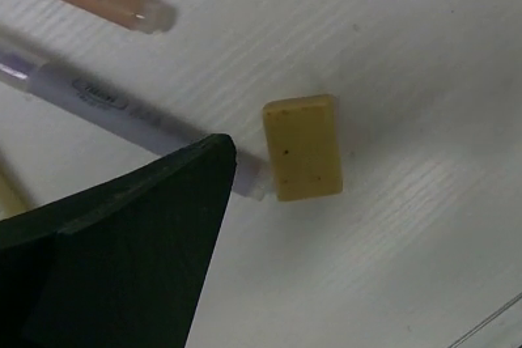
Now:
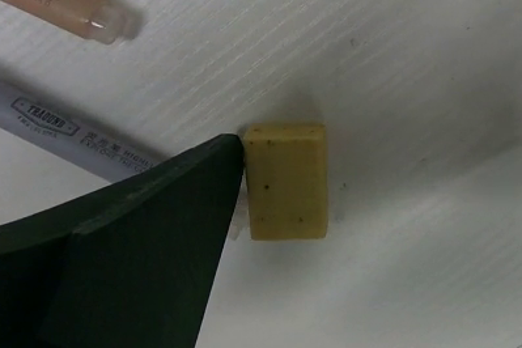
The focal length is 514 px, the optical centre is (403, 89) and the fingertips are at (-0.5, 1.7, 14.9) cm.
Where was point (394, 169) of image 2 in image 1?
[396, 135]
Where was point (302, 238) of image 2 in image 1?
[321, 195]
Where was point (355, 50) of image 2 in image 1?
[358, 34]
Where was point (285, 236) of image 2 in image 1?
[306, 194]
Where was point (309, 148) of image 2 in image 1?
[319, 114]
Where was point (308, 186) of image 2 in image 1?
[322, 148]
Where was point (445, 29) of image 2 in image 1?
[435, 14]
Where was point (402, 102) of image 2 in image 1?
[400, 76]
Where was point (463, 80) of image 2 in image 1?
[453, 56]
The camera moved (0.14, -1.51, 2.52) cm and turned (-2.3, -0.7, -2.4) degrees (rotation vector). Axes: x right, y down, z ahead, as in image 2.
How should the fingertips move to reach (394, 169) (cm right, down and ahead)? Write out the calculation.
Same point in image 1: (396, 135)
Lens distortion: small
Corrected for the turn = (396, 135) rotated by (2.3, 0.7, 2.4) degrees = (401, 114)
Parallax in y = 114 - 169 = -55 px
Pixels from centre = 114 - 89 = 25 px
Depth = (focal length × move down - pixels from centre × move ahead) / parallax = (514 × (-1.51) - 25 × 2.52) / (-55) = (-776.14 - 63) / (-55) = -839.14 / (-55) = 15.3 cm
Right of the camera = (x - centre x) × depth / focal length = (394 - 403) × 15.3 / 514 = -0.3 cm
Down from the camera = (y - centre y) × depth / focal length = (169 - 89) × 15.3 / 514 = 2.4 cm
Offset = (right, down, depth) - fingertips = (-0.3, 2.4, 15.3) - (-0.5, 1.7, 14.9) = (0.2, 0.7, 0.4) cm
If I closed now, would that point be between the fingertips? yes
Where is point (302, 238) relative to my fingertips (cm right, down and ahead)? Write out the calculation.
Same point in image 1: (321, 195)
Lens distortion: small
Corrected for the turn = (321, 195) rotated by (2.3, 0.7, 2.4) degrees = (324, 170)
Parallax in y = 170 - 238 = -68 px
Pixels from centre = 170 - 89 = 81 px
Depth = (focal length × move down - pixels from centre × move ahead) / parallax = (514 × (-1.51) - 81 × 2.52) / (-68) = (-776.14 - 204.12) / (-68) = -980.26 / (-68) = 14.4 cm
Right of the camera = (x - centre x) × depth / focal length = (302 - 403) × 14.4 / 514 = -2.8 cm
Down from the camera = (y - centre y) × depth / focal length = (238 - 89) × 14.4 / 514 = 4.2 cm
Offset = (right, down, depth) - fingertips = (-2.8, 4.2, 14.4) - (-0.5, 1.7, 14.9) = (-2.3, 2.5, -0.5) cm
If I closed now, would that point be between the fingertips? maybe
